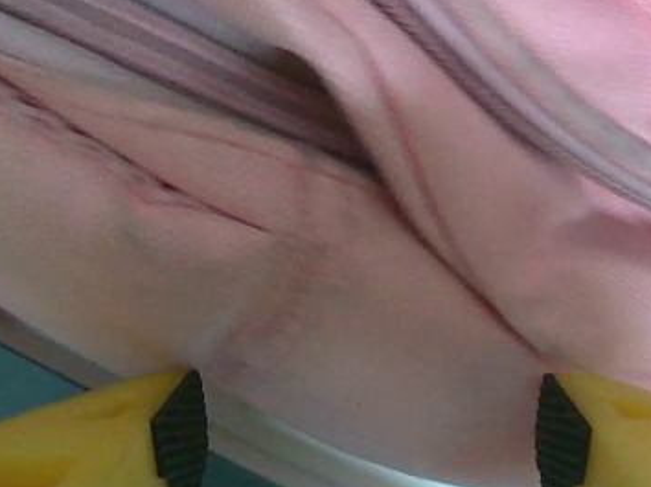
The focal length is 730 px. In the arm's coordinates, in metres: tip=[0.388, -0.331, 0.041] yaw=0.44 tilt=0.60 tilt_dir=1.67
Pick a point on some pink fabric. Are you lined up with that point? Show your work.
Pink fabric: pixel (383, 249)
Going straight down, the gripper lands at: (363, 397)
Offset right in the picture ~ 0.002 m
Offset up in the picture ~ 0.020 m
Picture right, in the arm's axes = (cos(yaw), sin(yaw)) = (cos(0.44), sin(0.44)) = (0.905, 0.426)
Picture up, in the arm's axes = (-sin(yaw), cos(yaw)) = (-0.426, 0.905)
Move = offset right * picture right + offset up * picture up = 0.002 * (0.905, 0.426) + 0.020 * (-0.426, 0.905) = (-0.007, 0.019) m
New position = tip + move = (0.388, -0.331) + (-0.007, 0.019) = (0.381, -0.312) m
Distance to move = sqrt((-0.007)**2 + 0.019**2) = 0.02025 m
Lined up (within 0.02 m)? 0.02025 >= 0.02, so no
